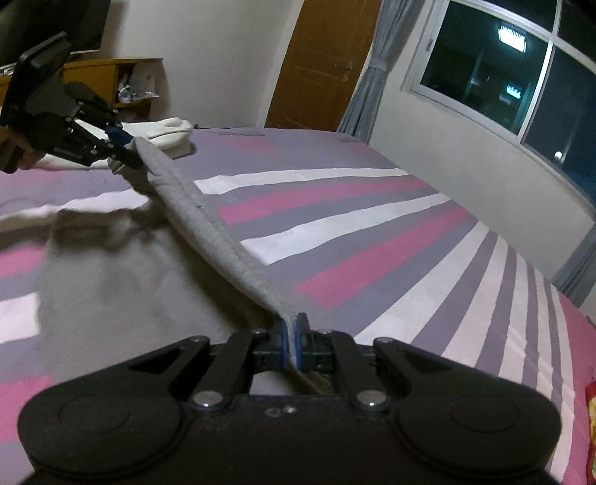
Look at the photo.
Which is closer to the camera if you compare the point at [106, 54] and the point at [475, 288]?
the point at [475, 288]
Which is closer to the camera if you compare the point at [455, 298] and the point at [282, 109]?
the point at [455, 298]
Which is closer to the camera if you compare the point at [61, 332] and the point at [443, 284]?
the point at [61, 332]
How far off is the point at [317, 82] from whoever took this picture?
2020 millimeters
